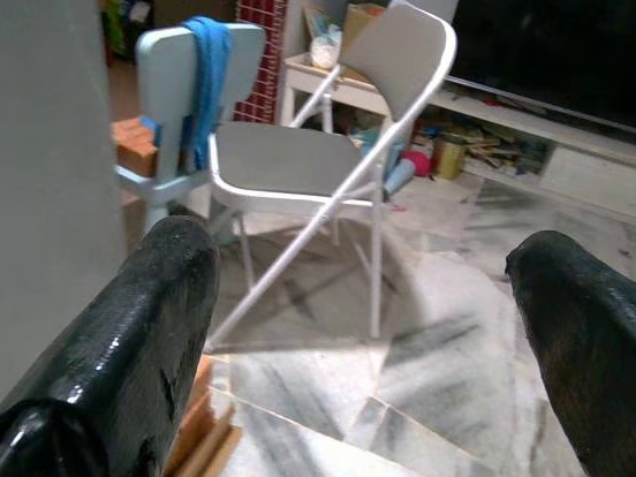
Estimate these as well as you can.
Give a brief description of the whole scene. A folding chair with a grey seat and a pale frame stands on a marble-look tiled floor, next to a light blue chair with a blue cloth hung over it. Behind them is a low white unit with assorted clutter on its lower shelf and a dark screen above. Two black gripper fingers reach in from the left and right sides.
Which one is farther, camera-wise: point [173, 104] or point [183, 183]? point [183, 183]
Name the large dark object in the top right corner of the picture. It looks like a flat-screen television with its screen dark.
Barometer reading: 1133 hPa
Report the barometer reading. 1133 hPa
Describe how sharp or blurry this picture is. The picture is somewhat soft and grainy, with slight blur across the room.
